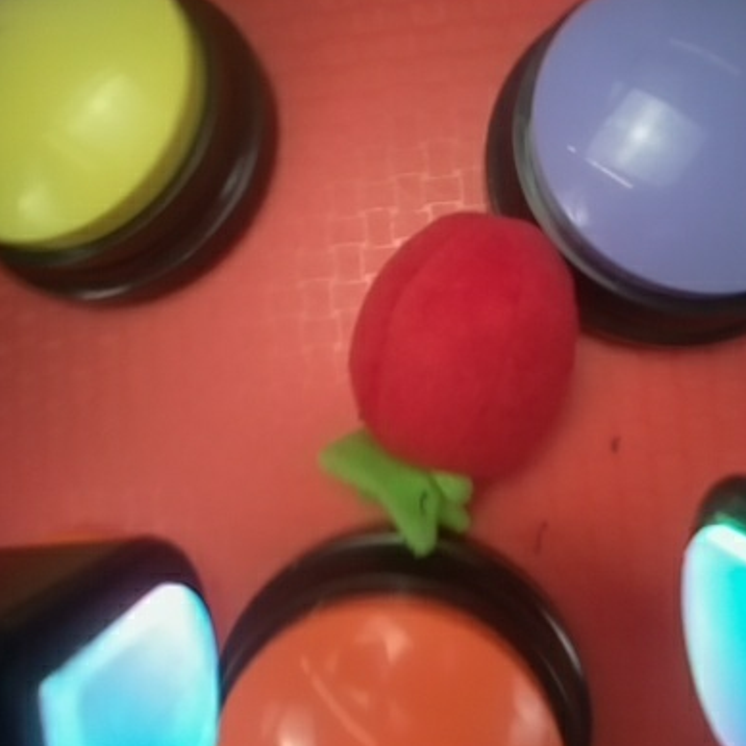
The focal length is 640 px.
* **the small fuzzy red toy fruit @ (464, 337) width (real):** 4.5cm
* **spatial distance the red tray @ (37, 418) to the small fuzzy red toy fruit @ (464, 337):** 12.3cm
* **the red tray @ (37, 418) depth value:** 16.2cm
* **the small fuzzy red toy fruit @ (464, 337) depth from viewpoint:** 11.7cm
